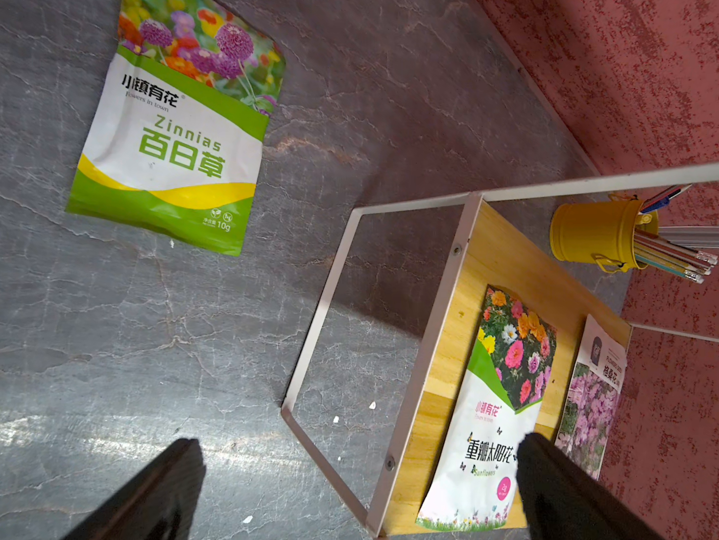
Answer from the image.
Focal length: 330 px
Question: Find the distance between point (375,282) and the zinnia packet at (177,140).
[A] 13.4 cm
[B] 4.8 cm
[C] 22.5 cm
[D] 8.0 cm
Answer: [C]

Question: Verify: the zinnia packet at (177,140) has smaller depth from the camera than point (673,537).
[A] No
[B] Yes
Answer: [B]

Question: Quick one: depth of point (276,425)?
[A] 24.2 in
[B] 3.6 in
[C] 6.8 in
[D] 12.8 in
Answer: [D]

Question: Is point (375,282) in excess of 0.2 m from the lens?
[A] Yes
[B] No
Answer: [A]

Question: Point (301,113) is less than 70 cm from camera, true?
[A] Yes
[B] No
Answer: [A]

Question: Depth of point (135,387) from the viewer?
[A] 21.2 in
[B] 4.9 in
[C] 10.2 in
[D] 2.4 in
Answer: [C]

